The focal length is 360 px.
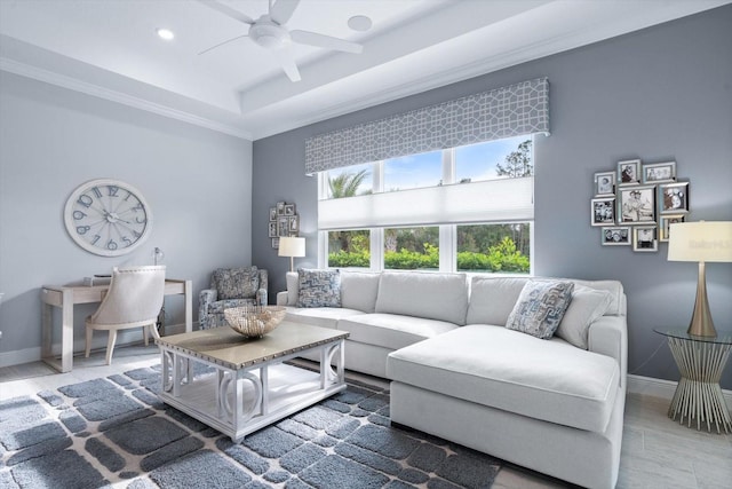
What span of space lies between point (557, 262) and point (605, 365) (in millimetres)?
1361

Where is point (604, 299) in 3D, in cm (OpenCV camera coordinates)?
(152, 35, 232)

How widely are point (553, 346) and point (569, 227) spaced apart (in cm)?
129

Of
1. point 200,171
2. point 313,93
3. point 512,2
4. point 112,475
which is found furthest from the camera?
point 200,171

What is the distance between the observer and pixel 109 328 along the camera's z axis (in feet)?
11.2

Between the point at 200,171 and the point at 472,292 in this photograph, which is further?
the point at 200,171

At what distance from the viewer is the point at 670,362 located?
104 inches

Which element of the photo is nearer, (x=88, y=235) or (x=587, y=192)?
(x=587, y=192)

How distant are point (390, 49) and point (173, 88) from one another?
7.91ft

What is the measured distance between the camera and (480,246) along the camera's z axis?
360 cm

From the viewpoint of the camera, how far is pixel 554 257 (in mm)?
3107

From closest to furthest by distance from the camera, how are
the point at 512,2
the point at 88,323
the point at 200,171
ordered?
1. the point at 512,2
2. the point at 88,323
3. the point at 200,171

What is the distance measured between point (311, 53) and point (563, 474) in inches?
154

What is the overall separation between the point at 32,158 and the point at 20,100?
55cm

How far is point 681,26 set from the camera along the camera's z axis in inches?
103

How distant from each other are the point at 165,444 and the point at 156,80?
3546 millimetres

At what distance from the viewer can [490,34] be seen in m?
2.94

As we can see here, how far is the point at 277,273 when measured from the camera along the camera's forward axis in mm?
5176

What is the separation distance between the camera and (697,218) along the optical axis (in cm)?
254

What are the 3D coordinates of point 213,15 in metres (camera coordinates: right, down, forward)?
(-1.30, -1.94, 3.09)

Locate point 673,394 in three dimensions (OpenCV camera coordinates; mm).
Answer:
(2215, 1080, 2623)

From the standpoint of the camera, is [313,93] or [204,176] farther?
[204,176]

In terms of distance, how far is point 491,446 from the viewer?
5.95ft
